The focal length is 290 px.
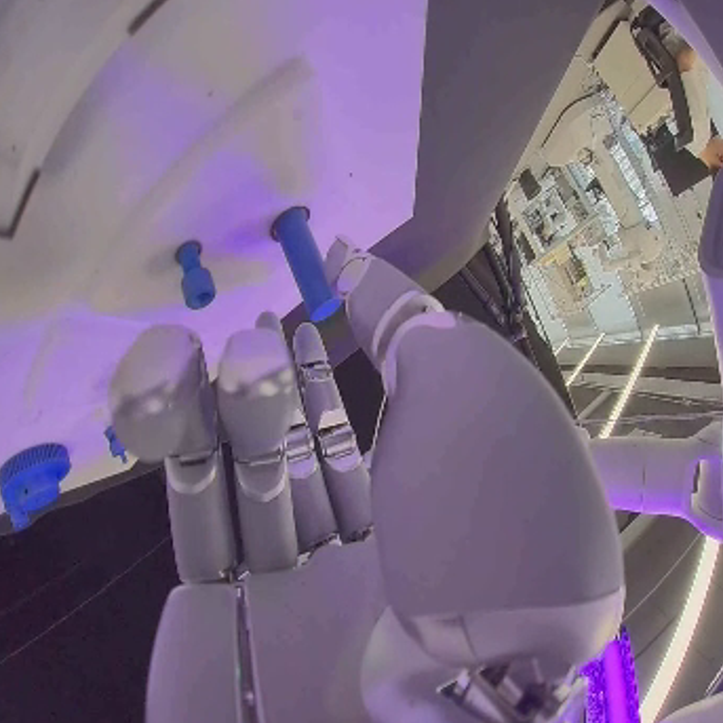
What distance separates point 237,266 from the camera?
0.475ft

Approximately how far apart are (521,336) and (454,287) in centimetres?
19.4

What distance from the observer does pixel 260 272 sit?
0.166 metres

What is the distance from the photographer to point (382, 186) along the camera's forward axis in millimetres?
172

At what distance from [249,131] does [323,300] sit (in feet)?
0.216

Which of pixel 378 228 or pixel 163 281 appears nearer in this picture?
pixel 163 281

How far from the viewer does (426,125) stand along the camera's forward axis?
0.142m

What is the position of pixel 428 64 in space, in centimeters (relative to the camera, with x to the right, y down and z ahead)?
(2.8, -11.0, 10.2)

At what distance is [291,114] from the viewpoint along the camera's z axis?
92mm

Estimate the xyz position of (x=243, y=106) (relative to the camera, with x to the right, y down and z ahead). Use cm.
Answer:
(-4.0, -6.7, 7.7)

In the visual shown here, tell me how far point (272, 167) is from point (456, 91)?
106mm

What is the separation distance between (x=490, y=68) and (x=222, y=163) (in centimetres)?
14.7

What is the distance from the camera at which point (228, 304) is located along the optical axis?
16.8 centimetres

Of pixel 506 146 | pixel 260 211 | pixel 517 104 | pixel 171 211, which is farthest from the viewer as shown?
pixel 506 146

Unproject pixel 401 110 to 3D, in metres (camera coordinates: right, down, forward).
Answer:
(0.018, -0.101, 0.122)

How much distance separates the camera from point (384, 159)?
0.150 m

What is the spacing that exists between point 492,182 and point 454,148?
12.9cm

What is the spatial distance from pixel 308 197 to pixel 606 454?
1.500 feet

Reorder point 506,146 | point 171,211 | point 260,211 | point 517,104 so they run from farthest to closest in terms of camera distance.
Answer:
1. point 506,146
2. point 517,104
3. point 260,211
4. point 171,211

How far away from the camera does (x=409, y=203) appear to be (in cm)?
21.5

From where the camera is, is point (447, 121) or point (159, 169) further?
point (447, 121)

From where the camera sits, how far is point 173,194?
85mm

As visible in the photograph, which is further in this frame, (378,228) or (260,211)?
(378,228)
